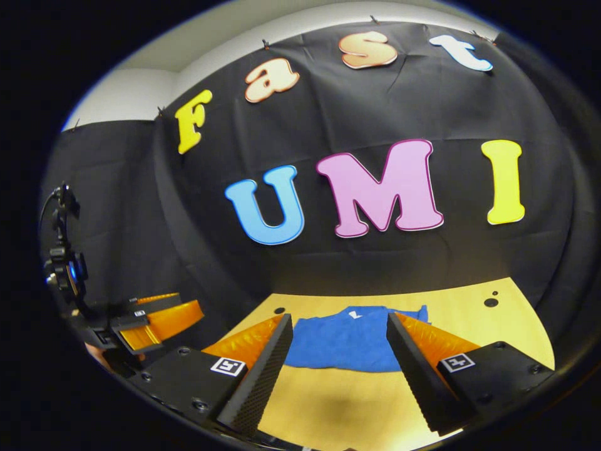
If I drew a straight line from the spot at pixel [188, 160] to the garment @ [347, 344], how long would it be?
1.135 m
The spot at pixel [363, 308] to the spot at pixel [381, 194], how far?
0.476 m
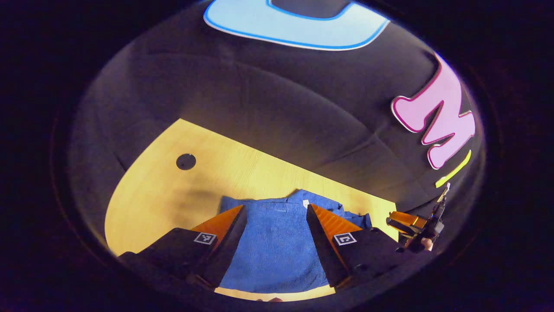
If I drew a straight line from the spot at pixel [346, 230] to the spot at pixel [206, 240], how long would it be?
0.098 m
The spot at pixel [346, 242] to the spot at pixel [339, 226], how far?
0.029 m
